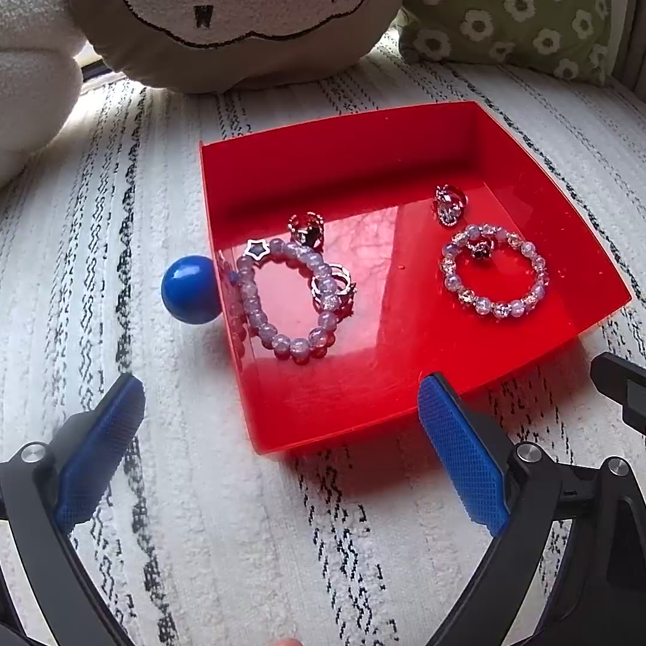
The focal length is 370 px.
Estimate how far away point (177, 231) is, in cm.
25.1
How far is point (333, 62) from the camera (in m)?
0.331
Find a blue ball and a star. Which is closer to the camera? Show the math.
Blue ball: at (189, 293), depth: about 17.0 cm
Star: at (255, 250), depth: about 22.2 cm
Depths: 17.0 < 22.2
Closer: blue ball
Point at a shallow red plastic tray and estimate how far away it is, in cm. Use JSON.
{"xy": [368, 170], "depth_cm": 24.8}
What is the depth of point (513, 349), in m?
0.173
